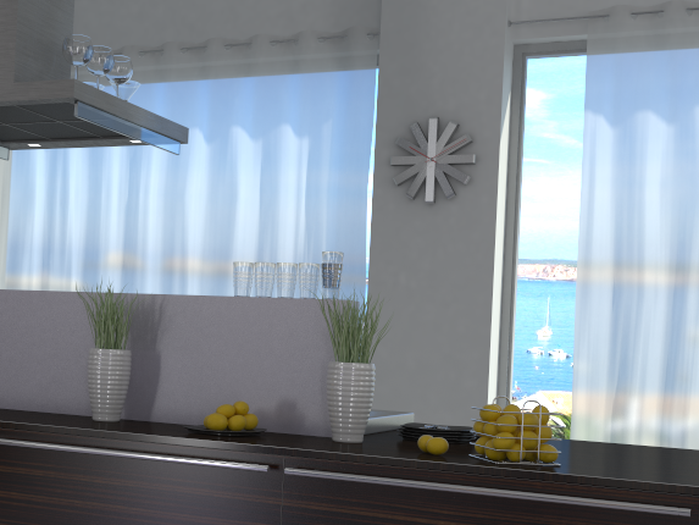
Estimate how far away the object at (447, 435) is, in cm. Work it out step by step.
Edges: (400, 436), (474, 437)
True size ~ 24.6 cm
Size in the image = sqrt((474 - 400)**2 + (437 - 436)**2) = 74 px
Focal length ~ 1080 px
Depth = focal length * true size / size in the image = 1080 * 24.6 / 74 = 359.0 cm
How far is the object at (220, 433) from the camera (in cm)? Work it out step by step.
Edges: (185, 428), (263, 433)
True size ~ 24.9 cm
Size in the image = sqrt((263 - 185)**2 + (433 - 428)**2) = 78 px
Depth = focal length * true size / size in the image = 1080 * 24.9 / 78 = 344.8 cm
